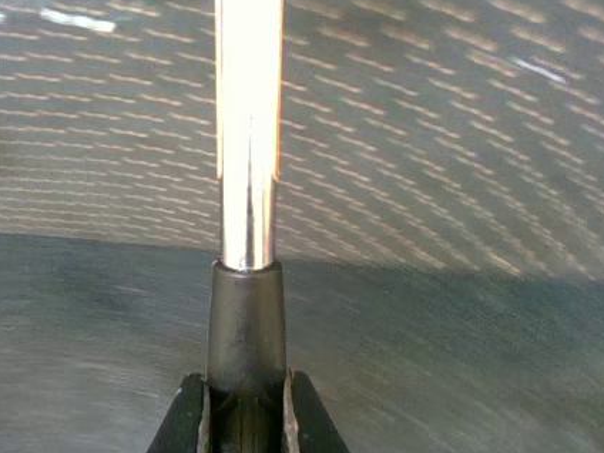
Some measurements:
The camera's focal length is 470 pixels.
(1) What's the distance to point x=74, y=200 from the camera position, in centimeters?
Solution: About 31.8 cm.
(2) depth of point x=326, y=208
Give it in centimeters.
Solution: About 32.1 cm.
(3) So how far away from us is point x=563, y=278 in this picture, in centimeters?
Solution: About 34.4 cm.
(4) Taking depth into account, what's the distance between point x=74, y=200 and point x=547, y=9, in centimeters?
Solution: About 29.4 cm.
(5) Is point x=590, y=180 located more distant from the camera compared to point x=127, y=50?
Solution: Yes.
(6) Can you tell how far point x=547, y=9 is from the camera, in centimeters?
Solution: About 20.3 cm.
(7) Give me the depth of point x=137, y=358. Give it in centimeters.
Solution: About 31.8 cm.
